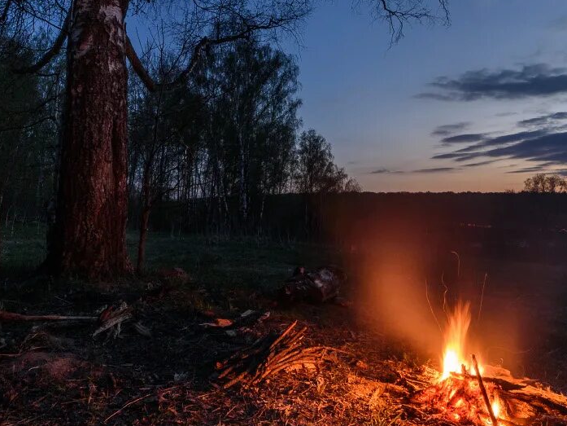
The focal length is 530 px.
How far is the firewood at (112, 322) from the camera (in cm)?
407.0
